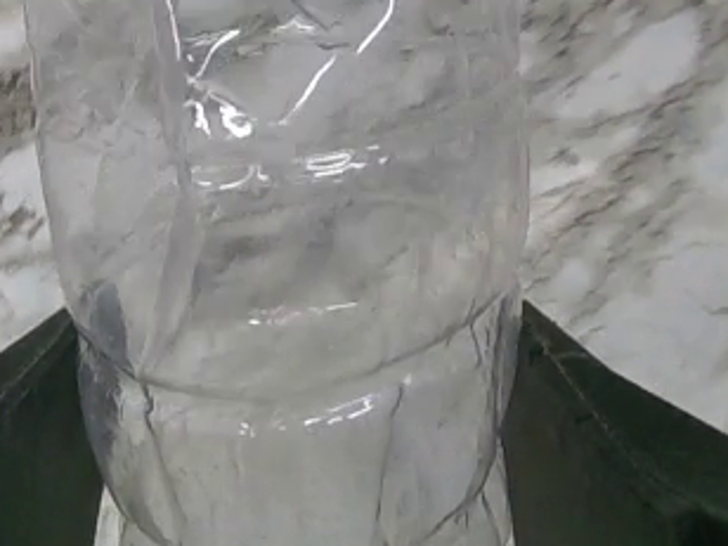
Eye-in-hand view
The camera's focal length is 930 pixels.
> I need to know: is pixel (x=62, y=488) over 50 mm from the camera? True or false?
true
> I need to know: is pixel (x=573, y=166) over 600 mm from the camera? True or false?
false
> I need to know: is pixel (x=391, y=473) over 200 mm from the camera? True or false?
false
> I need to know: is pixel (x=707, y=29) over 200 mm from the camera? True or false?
true
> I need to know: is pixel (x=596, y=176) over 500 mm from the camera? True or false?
false
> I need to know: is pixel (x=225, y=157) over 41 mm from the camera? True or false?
true
